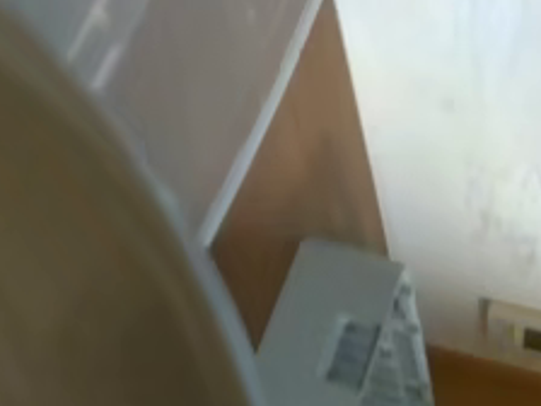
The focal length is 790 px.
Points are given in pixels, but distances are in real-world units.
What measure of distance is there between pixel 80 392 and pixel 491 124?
0.685 meters

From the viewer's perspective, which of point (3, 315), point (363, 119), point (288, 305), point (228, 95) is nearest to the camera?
point (3, 315)

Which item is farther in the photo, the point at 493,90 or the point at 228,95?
the point at 493,90

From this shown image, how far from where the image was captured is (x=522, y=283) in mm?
965

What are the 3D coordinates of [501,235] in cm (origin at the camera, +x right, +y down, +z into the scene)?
(26.7, 3.8, 89.8)

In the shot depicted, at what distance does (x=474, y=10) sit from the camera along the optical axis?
2.129 ft

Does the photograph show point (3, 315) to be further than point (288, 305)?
No

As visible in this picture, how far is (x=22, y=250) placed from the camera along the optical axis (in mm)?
119

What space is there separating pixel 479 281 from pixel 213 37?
0.712 m

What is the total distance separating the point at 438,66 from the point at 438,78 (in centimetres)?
1.5

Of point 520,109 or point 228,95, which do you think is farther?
point 520,109

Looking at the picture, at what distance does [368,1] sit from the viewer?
0.682m

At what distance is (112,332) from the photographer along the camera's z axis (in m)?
0.115

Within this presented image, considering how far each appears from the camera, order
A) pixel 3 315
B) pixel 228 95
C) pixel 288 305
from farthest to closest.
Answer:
pixel 288 305 → pixel 228 95 → pixel 3 315

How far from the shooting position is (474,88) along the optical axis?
2.359ft

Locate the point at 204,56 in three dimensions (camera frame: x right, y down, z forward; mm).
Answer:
(-31, -68, 381)

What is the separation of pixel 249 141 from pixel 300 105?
32.9 centimetres

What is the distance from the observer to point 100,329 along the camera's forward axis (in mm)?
115

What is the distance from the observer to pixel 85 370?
11.6 cm

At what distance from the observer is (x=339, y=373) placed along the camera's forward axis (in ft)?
2.181

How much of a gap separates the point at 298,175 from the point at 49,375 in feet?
1.898

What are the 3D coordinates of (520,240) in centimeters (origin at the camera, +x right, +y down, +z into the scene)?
(28.8, 4.4, 89.3)

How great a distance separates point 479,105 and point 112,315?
670 millimetres
